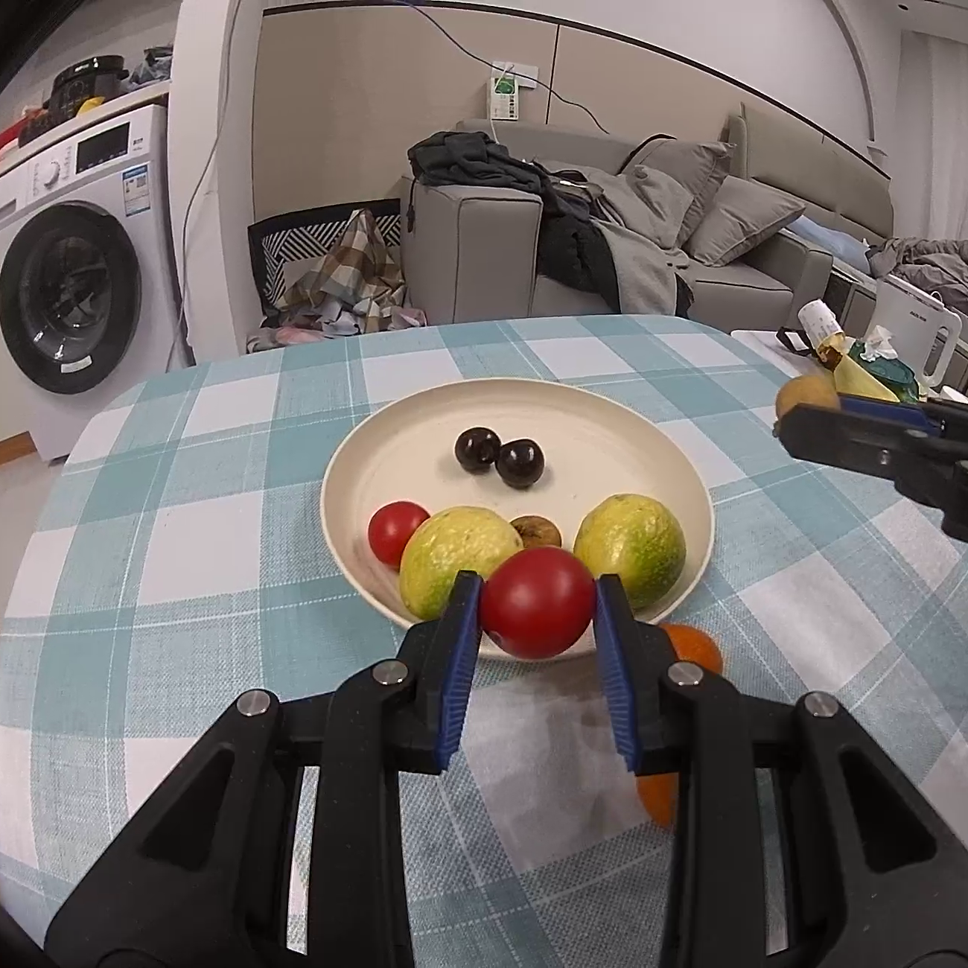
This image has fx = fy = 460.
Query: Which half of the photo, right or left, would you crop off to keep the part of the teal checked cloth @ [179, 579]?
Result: right
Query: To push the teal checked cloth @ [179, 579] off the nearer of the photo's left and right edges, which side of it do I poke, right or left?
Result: right
